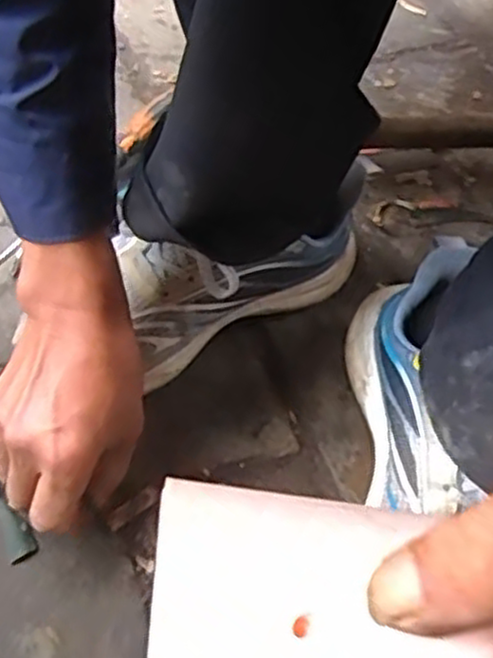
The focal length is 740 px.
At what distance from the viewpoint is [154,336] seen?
47.7cm

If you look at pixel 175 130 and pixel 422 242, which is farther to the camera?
pixel 422 242

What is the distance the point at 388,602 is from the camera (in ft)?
0.692

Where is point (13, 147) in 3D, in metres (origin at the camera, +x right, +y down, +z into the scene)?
(-0.121, -0.094, 0.365)

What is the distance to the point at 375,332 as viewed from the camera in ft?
1.692

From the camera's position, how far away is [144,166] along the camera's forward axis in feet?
1.282

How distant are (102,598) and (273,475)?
133 millimetres

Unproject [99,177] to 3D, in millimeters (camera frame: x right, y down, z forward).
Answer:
(-81, -83, 394)

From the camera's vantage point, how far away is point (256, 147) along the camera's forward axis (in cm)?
33.8

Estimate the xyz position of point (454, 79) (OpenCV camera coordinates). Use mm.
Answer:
(219, -265, 782)

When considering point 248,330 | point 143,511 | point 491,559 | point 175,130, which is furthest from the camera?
point 248,330

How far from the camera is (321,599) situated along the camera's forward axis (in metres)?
0.253

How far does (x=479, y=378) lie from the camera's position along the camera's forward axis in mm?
357

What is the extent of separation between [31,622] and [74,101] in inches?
11.54

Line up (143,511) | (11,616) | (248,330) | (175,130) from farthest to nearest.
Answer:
(248,330)
(143,511)
(11,616)
(175,130)

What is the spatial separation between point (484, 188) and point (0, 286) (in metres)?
0.440

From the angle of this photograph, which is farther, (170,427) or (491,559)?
(170,427)

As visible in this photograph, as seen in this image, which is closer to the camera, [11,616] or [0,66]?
[0,66]

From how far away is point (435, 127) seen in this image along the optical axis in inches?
26.39

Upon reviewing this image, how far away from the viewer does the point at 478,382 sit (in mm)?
357

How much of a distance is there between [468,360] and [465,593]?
0.181m

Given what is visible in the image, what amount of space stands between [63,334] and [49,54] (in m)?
0.150
